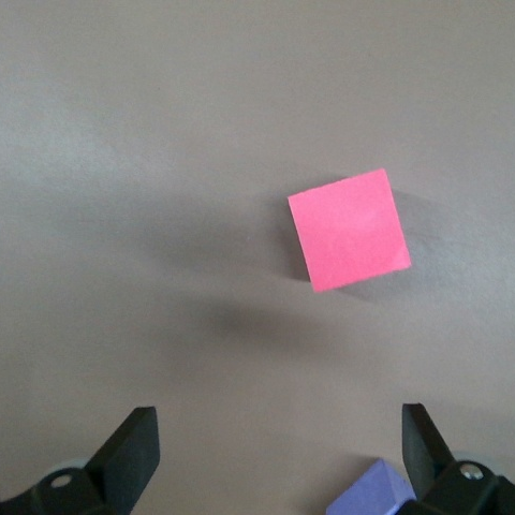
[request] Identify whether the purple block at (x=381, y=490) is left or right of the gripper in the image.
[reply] The answer is right.
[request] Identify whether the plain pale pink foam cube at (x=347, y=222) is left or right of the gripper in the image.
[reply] The answer is right.
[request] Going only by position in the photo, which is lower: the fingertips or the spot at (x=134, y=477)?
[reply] The spot at (x=134, y=477) is lower in the photo.
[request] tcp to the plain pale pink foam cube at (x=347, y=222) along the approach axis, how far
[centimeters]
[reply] Approx. 8.8 centimeters.
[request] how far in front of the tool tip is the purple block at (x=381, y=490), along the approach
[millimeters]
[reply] It's 95 millimeters.
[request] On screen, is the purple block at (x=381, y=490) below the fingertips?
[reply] Yes.
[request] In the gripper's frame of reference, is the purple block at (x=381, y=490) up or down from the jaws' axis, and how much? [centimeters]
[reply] It's 10.5 centimeters down.
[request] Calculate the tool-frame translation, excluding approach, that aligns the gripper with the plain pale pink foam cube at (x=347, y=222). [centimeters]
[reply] You'd move 3.4 centimeters right and 7.1 centimeters up.
